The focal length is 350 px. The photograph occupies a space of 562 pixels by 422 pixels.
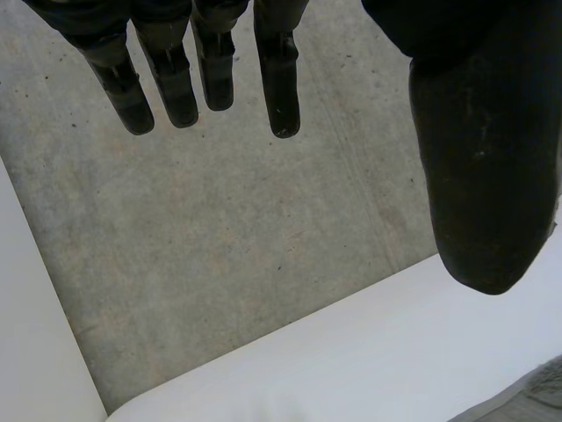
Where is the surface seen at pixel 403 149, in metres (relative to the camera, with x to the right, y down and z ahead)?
(0.240, -0.127, 0.680)

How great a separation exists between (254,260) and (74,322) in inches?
12.46

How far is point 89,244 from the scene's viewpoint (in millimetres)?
581

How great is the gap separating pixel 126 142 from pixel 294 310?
1.381ft

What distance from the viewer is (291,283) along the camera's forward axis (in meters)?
0.63

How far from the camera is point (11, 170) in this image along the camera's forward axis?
570mm

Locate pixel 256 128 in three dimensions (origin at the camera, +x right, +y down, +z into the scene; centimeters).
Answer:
(-4.6, -15.7, 63.7)

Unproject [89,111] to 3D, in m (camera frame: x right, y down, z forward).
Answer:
(-0.334, -0.178, 0.592)

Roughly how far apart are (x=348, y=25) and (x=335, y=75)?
0.10m

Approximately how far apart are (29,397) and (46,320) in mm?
119

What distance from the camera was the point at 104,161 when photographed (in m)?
0.59

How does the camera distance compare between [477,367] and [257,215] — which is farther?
[257,215]

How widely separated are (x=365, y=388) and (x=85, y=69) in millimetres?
659

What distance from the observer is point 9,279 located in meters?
0.48

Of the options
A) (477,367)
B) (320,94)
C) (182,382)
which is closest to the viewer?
(477,367)

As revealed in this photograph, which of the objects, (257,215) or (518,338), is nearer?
(518,338)

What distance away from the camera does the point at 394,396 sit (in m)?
0.35

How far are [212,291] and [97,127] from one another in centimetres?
34.7

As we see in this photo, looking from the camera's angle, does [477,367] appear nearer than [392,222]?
Yes

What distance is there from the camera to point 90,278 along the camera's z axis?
578mm

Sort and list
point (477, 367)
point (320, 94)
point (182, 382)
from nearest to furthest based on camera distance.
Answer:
point (477, 367), point (182, 382), point (320, 94)

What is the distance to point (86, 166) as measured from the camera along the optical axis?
58.7 centimetres

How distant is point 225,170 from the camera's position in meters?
0.62
